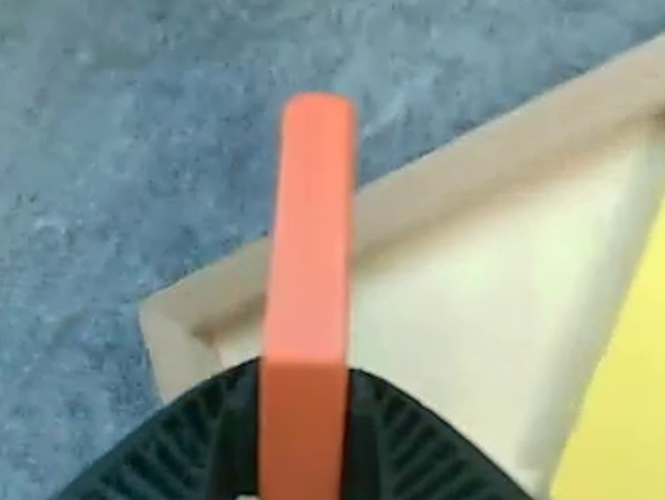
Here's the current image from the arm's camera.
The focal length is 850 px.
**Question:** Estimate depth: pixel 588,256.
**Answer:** About 5.6 in

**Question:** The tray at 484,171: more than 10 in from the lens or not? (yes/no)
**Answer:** No

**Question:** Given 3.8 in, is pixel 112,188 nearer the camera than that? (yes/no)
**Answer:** No

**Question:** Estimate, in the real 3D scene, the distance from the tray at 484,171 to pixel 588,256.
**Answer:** About 0.9 in

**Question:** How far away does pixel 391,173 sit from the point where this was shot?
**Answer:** About 6.2 in

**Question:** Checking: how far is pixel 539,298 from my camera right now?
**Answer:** About 5.7 in

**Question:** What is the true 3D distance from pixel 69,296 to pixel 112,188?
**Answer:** About 1.0 in

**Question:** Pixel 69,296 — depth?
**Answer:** About 7.3 in

